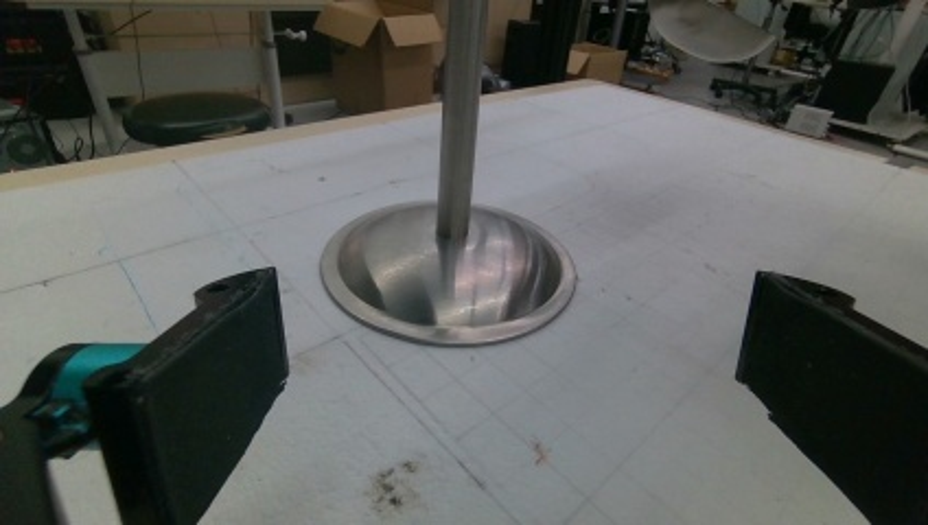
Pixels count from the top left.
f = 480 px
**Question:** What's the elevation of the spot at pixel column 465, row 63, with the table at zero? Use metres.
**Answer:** 0.114

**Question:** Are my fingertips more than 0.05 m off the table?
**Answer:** yes

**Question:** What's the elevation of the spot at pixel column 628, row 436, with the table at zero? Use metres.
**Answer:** 0.000

